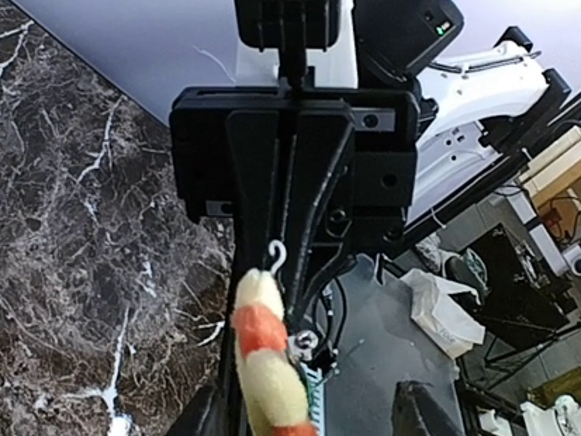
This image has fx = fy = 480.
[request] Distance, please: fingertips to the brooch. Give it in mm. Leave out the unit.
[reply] 10
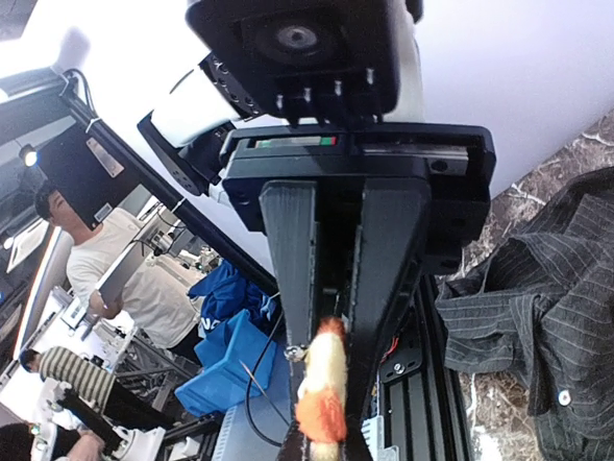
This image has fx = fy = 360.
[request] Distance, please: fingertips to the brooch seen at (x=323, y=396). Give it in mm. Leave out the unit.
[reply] 20
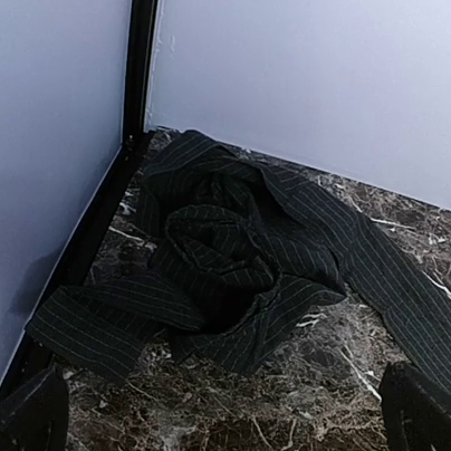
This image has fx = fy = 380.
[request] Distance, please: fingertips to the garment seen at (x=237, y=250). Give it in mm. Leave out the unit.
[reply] 318
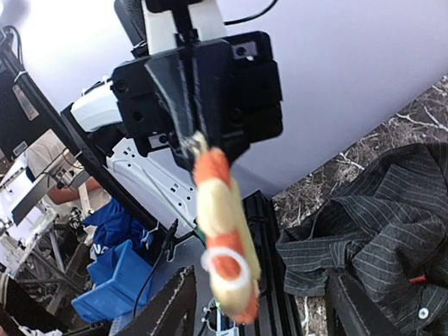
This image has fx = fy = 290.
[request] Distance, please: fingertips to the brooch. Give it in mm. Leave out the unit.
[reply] 31
